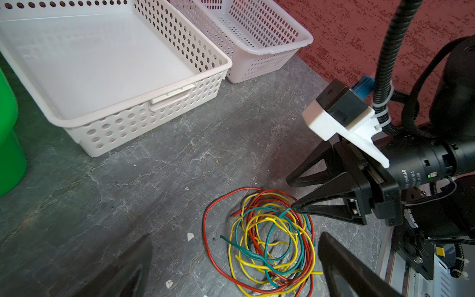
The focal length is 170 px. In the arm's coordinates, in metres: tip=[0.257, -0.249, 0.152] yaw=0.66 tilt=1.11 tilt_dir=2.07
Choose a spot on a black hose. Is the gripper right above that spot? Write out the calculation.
Black hose: pixel (385, 76)
Spot straight below the gripper: (200, 259)
Gap right in the image ≈ 0.093 m
Gap up in the image ≈ 0.096 m
Image right, in the arm's axes = (cos(yaw), sin(yaw)) = (cos(0.66), sin(0.66)) = (0.790, 0.613)
Image up, in the arm's axes = (-sin(yaw), cos(yaw)) = (-0.613, 0.790)
Move = gap right × image right + gap up × image up = 0.093 × (0.790, 0.613) + 0.096 × (-0.613, 0.790) = (0.015, 0.133) m
Target = tip + move = (0.257, -0.249) + (0.015, 0.133) = (0.272, -0.116) m
Length of the move = √(0.015² + 0.133²) = 0.134 m
Lined up (within 0.02 m)? 0.134 ≥ 0.02, so no
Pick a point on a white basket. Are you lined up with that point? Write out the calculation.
White basket: pixel (114, 67)
Spot straight below the gripper: (200, 259)
Gap right in the image ≈ -0.195 m
Gap up in the image ≈ 0.280 m
Image right, in the arm's axes = (cos(yaw), sin(yaw)) = (cos(0.66), sin(0.66)) = (0.790, 0.613)
Image up, in the arm's axes = (-sin(yaw), cos(yaw)) = (-0.613, 0.790)
Move = gap right × image right + gap up × image up = -0.195 × (0.790, 0.613) + 0.280 × (-0.613, 0.790) = (-0.326, 0.102) m
Target = tip + move = (0.257, -0.249) + (-0.326, 0.102) = (-0.069, -0.147) m
Length of the move = √((-0.326)² + 0.102²) = 0.342 m
Lined up (within 0.02 m)? 0.342 ≥ 0.02, so no
